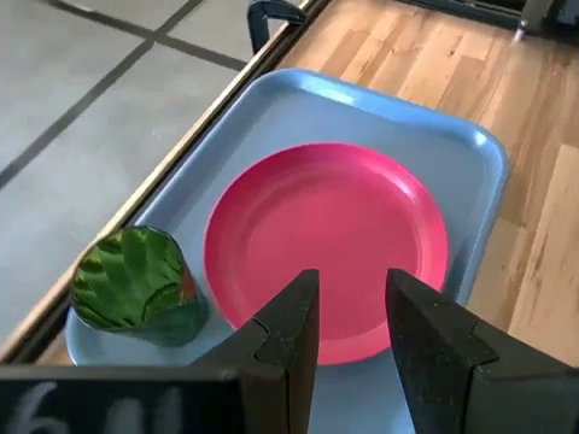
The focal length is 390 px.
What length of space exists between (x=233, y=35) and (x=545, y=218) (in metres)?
1.995

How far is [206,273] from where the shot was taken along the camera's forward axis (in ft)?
1.289

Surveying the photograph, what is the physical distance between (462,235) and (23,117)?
6.827ft

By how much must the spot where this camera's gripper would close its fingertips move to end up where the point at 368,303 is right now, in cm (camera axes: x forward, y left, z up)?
(28.2, -6.1, -6.7)

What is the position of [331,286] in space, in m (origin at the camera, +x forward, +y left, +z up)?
(0.404, -0.044, -0.072)

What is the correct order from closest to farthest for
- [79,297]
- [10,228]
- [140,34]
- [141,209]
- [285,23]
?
[79,297] → [141,209] → [285,23] → [10,228] → [140,34]

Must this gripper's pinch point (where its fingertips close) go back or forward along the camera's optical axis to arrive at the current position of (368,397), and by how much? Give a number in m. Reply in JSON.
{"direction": "forward", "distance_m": 0.245}

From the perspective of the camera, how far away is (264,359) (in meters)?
0.059

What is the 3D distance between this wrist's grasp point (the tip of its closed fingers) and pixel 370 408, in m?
0.291

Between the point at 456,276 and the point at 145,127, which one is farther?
the point at 145,127

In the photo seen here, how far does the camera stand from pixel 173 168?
0.500m

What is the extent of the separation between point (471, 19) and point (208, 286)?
591 mm

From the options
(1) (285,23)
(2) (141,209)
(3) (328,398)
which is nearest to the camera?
(3) (328,398)

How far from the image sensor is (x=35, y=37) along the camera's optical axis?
221.4 centimetres

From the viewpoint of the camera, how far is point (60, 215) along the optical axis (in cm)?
155.8

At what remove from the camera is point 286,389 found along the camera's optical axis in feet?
0.178

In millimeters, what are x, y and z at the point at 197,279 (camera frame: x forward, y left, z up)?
(433, 99, -68)

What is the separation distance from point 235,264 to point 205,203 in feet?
0.328

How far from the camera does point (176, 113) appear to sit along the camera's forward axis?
1.793 meters

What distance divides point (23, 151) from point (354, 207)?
1.812 metres

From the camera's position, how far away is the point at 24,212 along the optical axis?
5.197ft

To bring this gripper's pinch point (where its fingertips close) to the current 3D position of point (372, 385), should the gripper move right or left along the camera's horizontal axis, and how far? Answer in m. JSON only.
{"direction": "right", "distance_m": 0.059}

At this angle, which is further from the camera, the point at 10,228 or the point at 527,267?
the point at 10,228

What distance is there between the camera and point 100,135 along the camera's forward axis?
69.67 inches

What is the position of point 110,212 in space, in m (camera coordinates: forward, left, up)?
(1.536, 0.676, 0.016)

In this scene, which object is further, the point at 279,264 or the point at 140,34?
the point at 140,34

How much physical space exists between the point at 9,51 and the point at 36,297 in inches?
59.73
